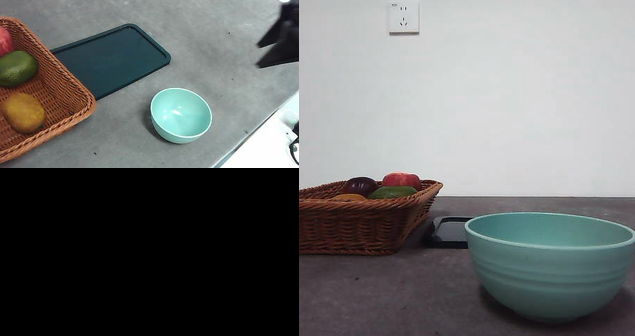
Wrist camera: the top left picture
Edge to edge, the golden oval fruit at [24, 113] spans 7 centimetres.
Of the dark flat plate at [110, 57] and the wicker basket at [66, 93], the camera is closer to the wicker basket.
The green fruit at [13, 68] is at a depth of 48 centimetres.
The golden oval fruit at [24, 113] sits 43 centimetres from the camera.
